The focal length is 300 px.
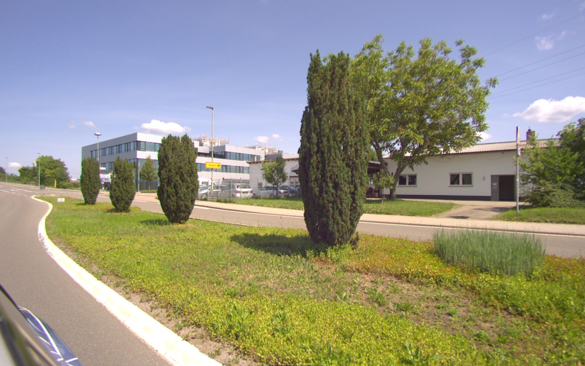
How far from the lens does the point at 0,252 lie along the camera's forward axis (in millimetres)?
7427

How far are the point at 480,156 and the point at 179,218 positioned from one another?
26121 millimetres

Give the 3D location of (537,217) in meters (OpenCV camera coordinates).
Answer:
(9.30, 1.27, 11.35)

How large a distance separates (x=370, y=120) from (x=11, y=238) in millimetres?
11085

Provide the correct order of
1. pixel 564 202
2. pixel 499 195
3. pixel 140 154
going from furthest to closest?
pixel 140 154
pixel 499 195
pixel 564 202

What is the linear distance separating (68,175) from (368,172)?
270 feet

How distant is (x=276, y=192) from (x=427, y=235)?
1914cm

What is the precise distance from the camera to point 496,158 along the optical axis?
2567 cm

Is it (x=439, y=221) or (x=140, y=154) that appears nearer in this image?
(x=439, y=221)

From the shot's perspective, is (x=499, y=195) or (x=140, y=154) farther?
(x=140, y=154)

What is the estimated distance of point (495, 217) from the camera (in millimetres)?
12945

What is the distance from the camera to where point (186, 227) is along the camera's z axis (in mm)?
10728

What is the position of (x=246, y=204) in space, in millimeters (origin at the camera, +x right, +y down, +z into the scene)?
(-3048, 1620, 22429)

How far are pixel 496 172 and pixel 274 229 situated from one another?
76.9ft

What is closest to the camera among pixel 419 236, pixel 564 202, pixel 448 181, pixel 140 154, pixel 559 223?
pixel 419 236

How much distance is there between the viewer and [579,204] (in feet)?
43.1

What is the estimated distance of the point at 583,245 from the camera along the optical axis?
746cm

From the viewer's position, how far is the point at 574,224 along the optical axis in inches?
416

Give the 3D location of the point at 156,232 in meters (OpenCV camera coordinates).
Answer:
(-4.36, 1.64, 10.09)

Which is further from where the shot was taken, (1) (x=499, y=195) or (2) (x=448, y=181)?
(2) (x=448, y=181)

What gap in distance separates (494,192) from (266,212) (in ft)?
67.5

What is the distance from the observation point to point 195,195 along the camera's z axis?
10.9 meters

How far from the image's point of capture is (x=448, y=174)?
2803 centimetres
